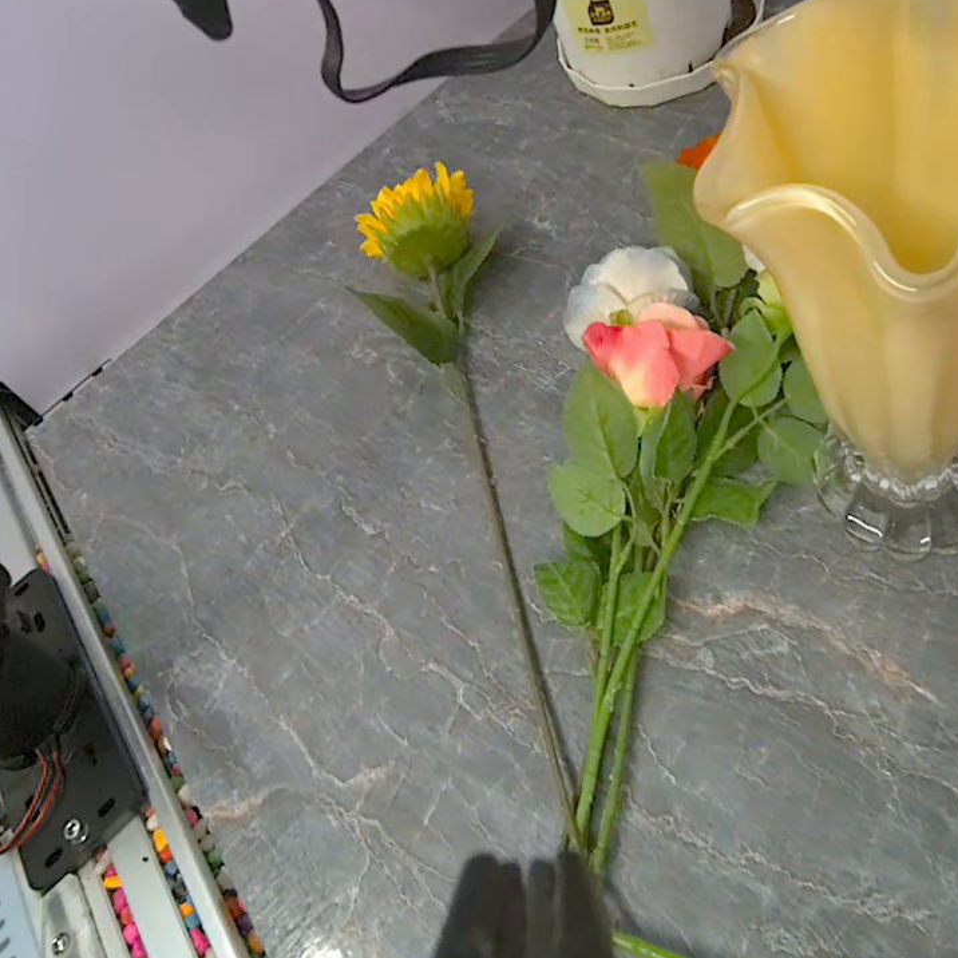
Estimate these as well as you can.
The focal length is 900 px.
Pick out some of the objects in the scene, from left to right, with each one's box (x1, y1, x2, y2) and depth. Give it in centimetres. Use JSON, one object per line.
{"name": "yellow sunflower", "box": [356, 165, 475, 280], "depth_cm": 61.4}
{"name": "white rose", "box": [563, 246, 696, 348], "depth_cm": 52.1}
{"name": "pink rose", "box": [583, 304, 733, 409], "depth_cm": 47.4}

